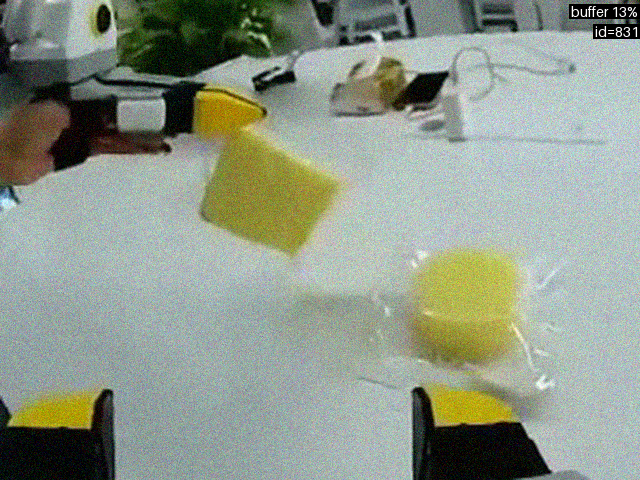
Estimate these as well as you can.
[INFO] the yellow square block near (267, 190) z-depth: 29 cm
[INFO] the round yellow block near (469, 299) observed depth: 27 cm
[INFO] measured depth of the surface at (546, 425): 21 cm
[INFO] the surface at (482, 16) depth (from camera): 267 cm
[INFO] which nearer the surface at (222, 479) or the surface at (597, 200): the surface at (222, 479)
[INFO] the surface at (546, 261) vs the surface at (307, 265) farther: the surface at (307, 265)
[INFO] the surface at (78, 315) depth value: 42 cm
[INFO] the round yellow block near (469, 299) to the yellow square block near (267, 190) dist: 16 cm
